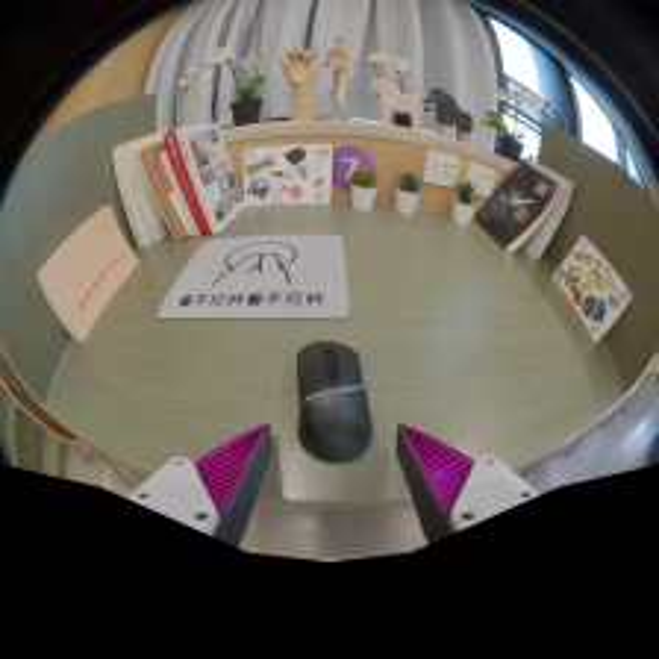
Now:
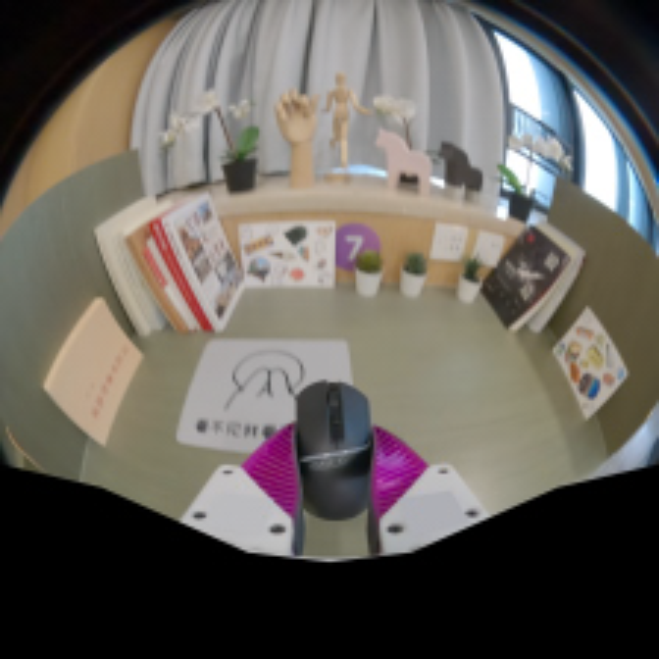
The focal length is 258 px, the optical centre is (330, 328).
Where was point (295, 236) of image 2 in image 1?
[295, 157]
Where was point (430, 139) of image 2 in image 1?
[424, 93]
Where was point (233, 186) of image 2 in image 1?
[239, 120]
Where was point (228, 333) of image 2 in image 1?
[224, 235]
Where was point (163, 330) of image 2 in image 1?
[162, 241]
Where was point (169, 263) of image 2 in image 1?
[177, 169]
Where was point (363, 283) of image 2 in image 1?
[359, 199]
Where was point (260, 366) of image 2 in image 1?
[253, 252]
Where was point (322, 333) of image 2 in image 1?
[316, 231]
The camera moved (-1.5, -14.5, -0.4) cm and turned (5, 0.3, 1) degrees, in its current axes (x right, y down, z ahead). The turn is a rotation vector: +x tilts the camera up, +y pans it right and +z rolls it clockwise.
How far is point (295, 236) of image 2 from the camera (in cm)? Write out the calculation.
In image 1: (295, 157)
Lens distortion: too large to triangulate
Estimated depth ≈ 51.5 cm
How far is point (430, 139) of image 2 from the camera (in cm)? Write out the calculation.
In image 1: (424, 93)
Lens distortion: too large to triangulate
Estimated depth ≈ 64.1 cm
